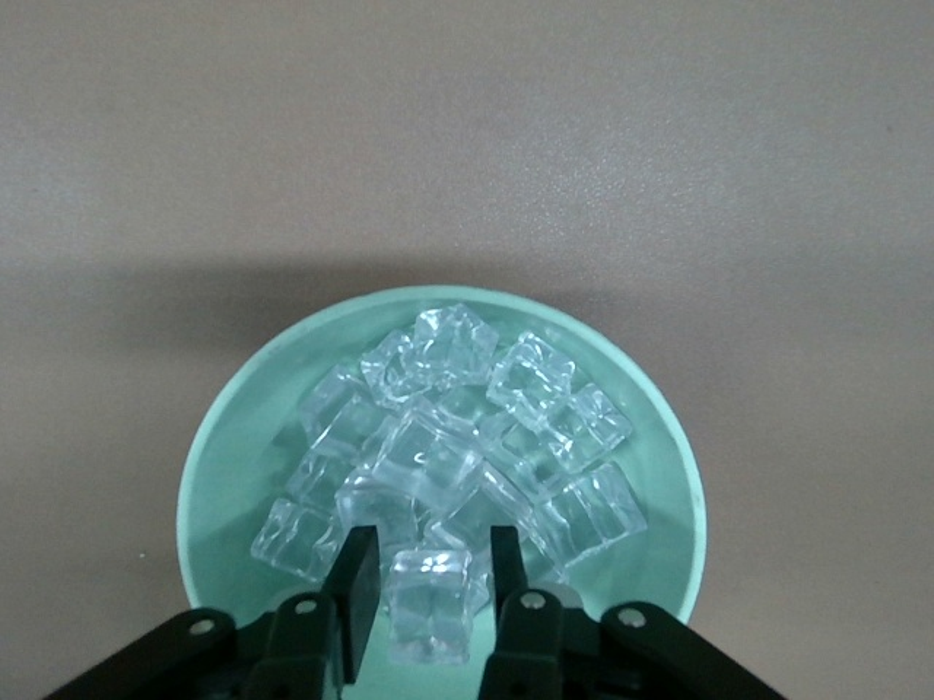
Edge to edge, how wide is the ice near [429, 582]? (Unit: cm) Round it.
2

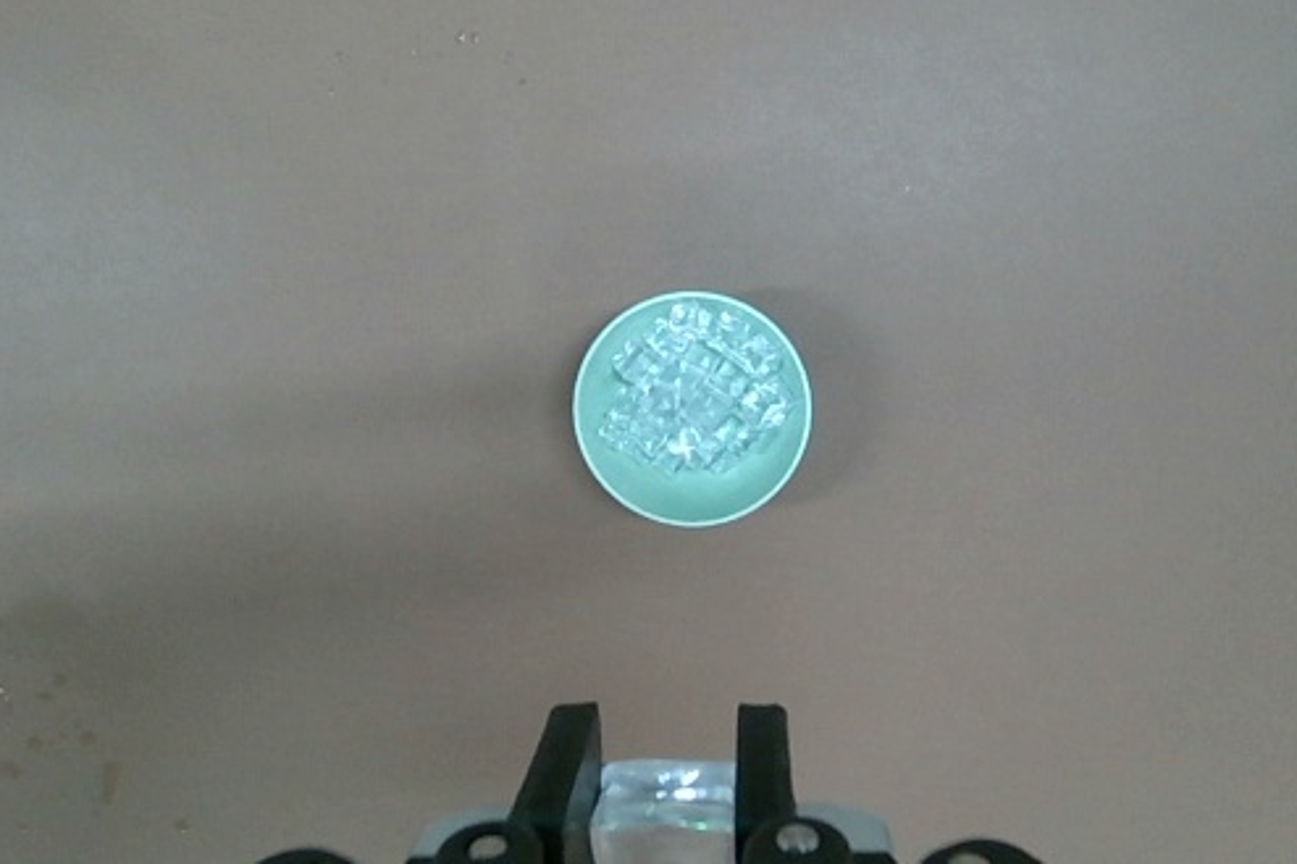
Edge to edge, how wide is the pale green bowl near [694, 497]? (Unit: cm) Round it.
13

